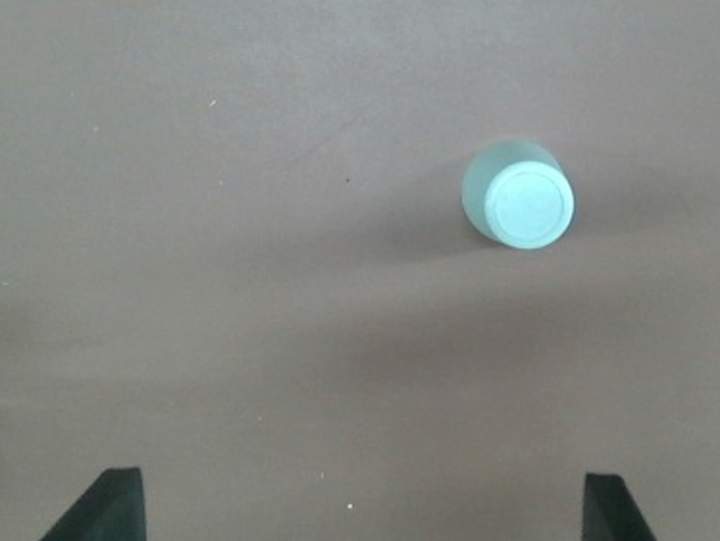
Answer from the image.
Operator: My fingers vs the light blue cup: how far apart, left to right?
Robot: Right by 7.3cm
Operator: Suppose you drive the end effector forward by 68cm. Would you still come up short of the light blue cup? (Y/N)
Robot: N
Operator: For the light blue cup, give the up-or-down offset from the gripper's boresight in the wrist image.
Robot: Up by 4.4cm
